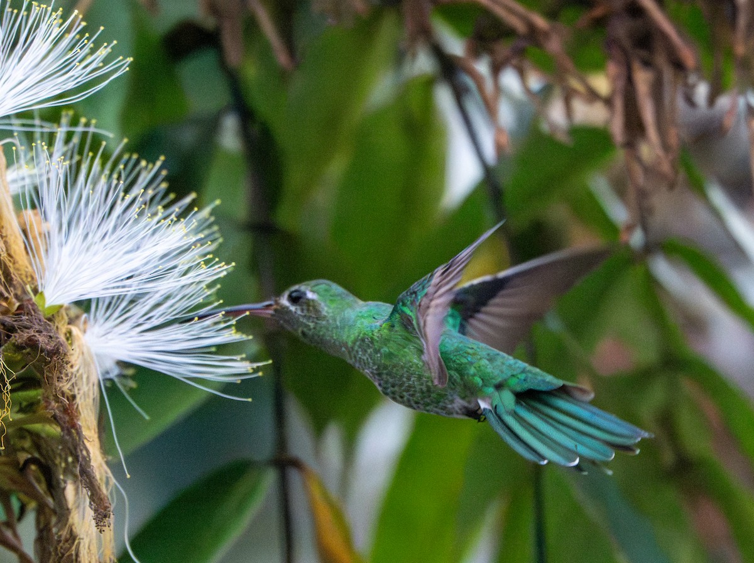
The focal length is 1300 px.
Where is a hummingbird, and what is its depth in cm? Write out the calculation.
Location: (465, 350)
Endpoints: (215, 311), (649, 435)
Span in pixels = √((649 − 215)² + (435 − 311)²) = 451 px
Real span ≈ 9.5 cm
Distance from the camera = focal length × real span ÷ span in pixels = 1300 × 9.5 ÷ 451 = 27.4 cm
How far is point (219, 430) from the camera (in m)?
0.365
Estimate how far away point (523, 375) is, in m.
0.285
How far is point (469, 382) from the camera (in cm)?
28.2
